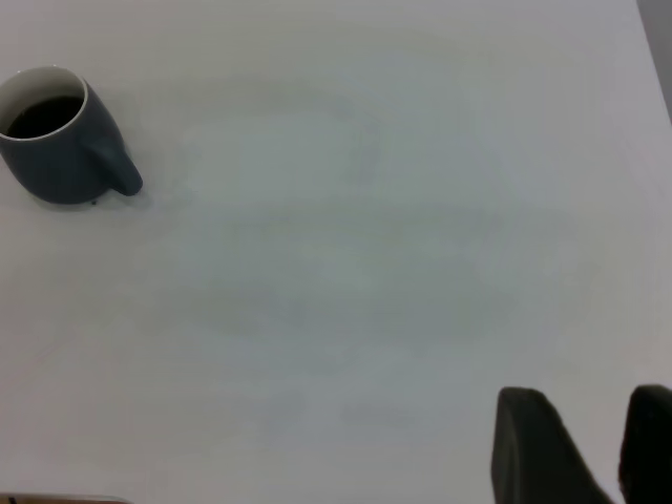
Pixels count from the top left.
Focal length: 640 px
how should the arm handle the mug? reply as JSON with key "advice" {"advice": "Grip it gently by the handle or side, keep it upright and move slowly, as it may hold dark liquid."}
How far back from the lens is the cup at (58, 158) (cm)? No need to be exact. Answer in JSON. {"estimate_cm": 50}
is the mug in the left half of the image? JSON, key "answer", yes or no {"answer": "yes"}
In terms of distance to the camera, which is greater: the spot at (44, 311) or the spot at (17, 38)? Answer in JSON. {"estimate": "spot at (17, 38)"}
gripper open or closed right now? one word Open
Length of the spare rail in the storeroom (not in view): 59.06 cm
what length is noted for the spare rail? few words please 59.06 cm
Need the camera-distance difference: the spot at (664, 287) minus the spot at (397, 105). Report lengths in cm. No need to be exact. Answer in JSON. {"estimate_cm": -8}
